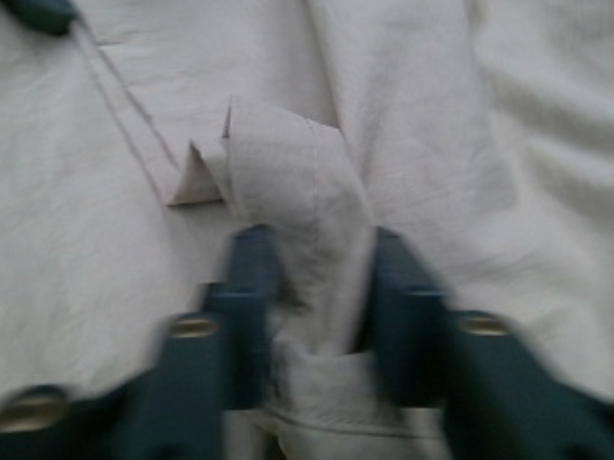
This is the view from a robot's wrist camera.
Q1. How far does the camera sit from the spot at (522,198)?
A1. Approximately 0.143 m.

Q2. How far does the camera sit from the spot at (89,98)?
A2. Approximately 0.140 m.

Q3. How far does the camera sit from the spot at (426,112)?
A3. Approximately 0.152 m.

Q4. How far does the camera sit from the spot at (398,324)?
A4. Approximately 0.076 m.

